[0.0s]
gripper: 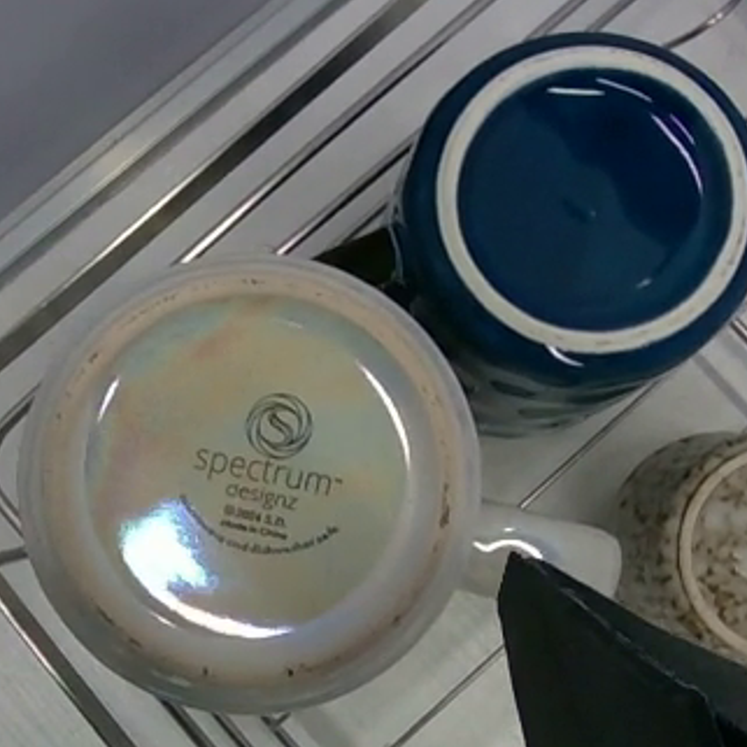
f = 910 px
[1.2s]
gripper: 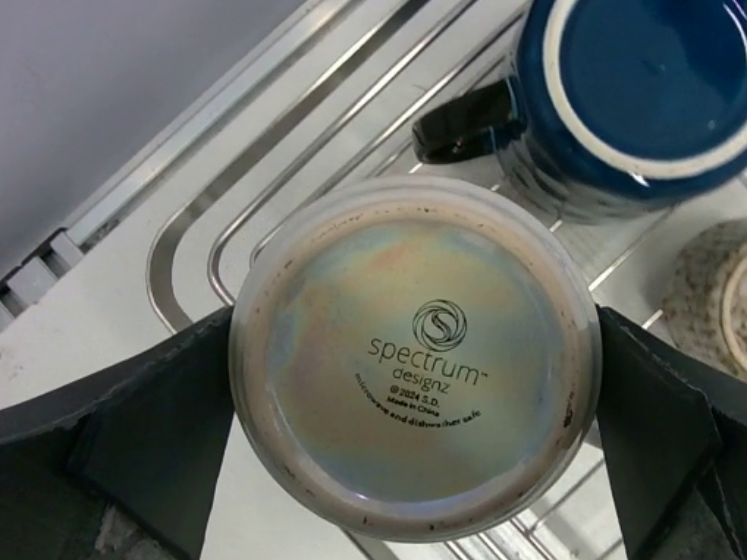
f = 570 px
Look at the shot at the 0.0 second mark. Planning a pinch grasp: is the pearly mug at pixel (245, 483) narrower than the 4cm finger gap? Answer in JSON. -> {"result": false}
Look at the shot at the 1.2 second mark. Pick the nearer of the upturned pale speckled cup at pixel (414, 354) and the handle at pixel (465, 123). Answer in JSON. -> {"result": "upturned pale speckled cup"}
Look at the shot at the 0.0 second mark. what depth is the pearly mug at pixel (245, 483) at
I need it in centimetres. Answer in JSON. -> {"result_cm": 16.7}
